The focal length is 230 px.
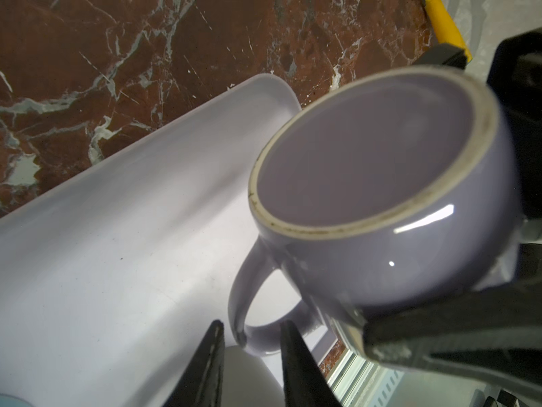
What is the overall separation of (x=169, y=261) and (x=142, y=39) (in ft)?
0.53

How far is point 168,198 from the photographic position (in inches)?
6.92

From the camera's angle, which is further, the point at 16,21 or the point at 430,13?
the point at 430,13

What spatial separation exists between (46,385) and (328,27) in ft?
1.26

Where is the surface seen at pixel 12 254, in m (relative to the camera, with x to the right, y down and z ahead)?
(-0.161, 0.029, 0.128)

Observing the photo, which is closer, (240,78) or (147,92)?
(147,92)

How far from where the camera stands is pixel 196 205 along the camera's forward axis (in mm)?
187

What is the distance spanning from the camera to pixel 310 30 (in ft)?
0.81

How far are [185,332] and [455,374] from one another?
18.0 centimetres

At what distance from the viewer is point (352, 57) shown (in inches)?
11.08

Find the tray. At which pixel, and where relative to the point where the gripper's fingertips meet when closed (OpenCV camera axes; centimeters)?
[104, 246], offset (-11.1, -2.2, 6.0)

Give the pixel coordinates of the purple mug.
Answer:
(386, 197)

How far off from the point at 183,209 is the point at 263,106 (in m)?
0.12

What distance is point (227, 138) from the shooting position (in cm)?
19.9

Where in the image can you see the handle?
(242, 303)

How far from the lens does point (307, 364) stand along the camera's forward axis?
0.07 metres

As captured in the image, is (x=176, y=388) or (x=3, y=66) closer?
(x=176, y=388)

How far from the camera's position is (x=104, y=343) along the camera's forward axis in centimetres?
15.7

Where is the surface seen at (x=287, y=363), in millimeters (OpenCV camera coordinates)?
(5, 48, 75)

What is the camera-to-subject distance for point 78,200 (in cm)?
14.3
